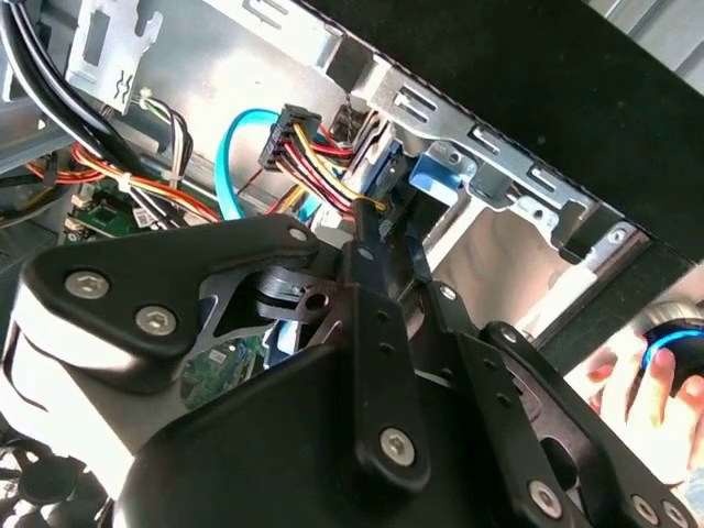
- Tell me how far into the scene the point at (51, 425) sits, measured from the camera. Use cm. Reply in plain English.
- From the lens, the point at (51, 425) is about 7.4 cm away.
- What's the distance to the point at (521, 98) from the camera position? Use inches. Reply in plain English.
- The estimated depth of the point at (521, 98) from the camera is 4.5 in.
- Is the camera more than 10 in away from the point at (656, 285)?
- nope
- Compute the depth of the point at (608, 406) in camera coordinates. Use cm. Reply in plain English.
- The distance from the camera to the point at (608, 406) is 34.8 cm.
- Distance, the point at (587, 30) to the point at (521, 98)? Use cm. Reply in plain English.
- distance from the point at (587, 30) to the point at (521, 98) is roughly 2.1 cm
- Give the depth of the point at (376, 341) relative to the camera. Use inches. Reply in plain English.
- The camera is separated from the point at (376, 341) by 3.3 in.
